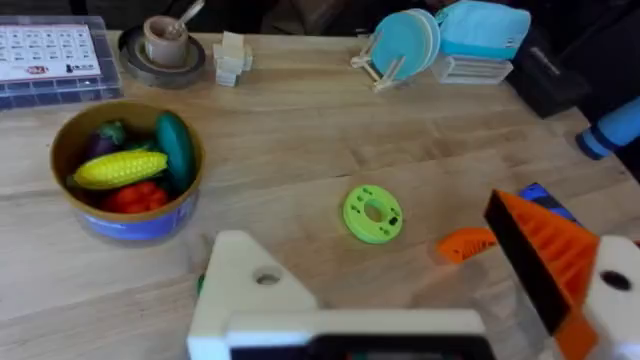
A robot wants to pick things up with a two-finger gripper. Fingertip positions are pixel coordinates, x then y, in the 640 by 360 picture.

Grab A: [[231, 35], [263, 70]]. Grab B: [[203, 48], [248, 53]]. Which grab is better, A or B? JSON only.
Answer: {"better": "B", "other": "slips"}

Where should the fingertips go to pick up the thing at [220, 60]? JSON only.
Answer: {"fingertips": [[207, 58], [247, 63]]}

